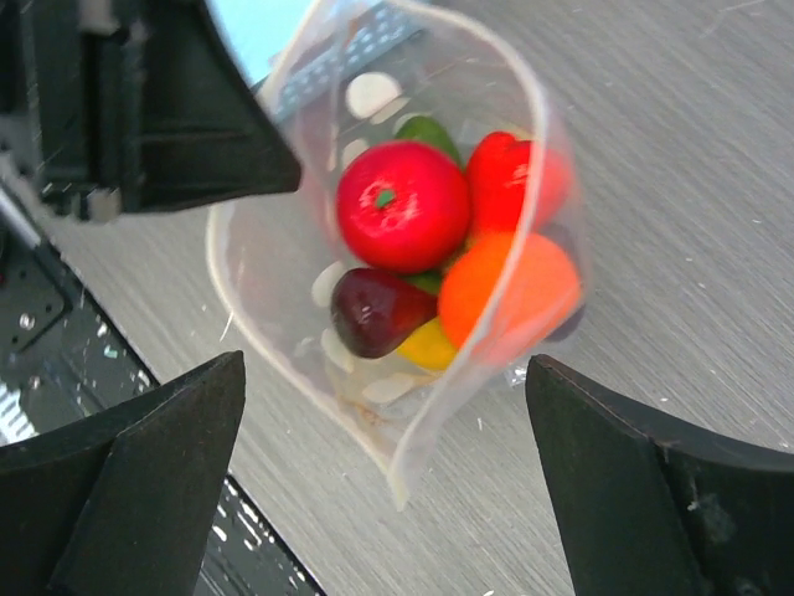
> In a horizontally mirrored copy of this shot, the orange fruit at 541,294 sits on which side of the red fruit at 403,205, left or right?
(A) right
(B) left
(B)
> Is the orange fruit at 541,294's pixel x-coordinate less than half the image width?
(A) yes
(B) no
(B)
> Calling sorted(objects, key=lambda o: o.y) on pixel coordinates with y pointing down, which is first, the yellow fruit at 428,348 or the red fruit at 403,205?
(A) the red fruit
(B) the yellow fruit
(A)
